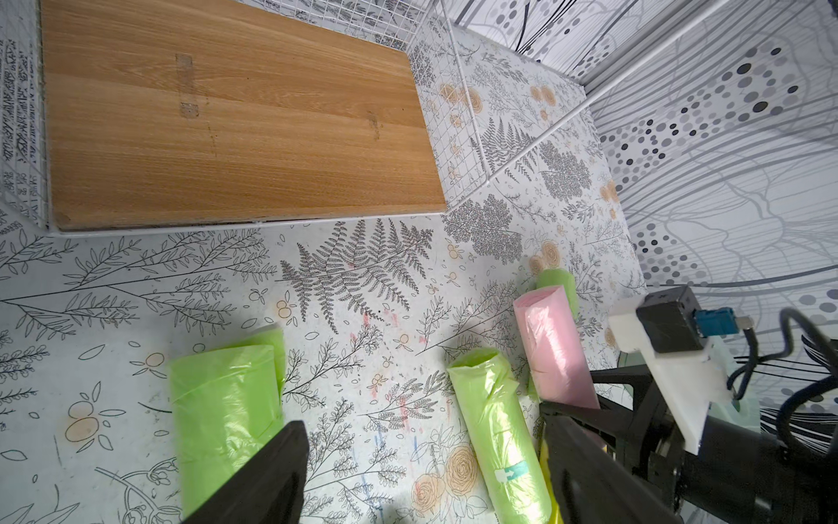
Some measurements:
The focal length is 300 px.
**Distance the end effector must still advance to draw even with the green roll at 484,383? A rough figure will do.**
13 cm.

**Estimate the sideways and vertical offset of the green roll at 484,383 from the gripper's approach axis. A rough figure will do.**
It's 5 cm right and 12 cm down in the gripper's frame.

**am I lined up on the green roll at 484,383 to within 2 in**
no

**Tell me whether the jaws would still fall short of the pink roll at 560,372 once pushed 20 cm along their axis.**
no

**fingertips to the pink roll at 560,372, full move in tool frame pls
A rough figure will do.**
In gripper coordinates, the offset from the fingertips to the pink roll at 560,372 is 12 cm right, 11 cm down and 13 cm forward.

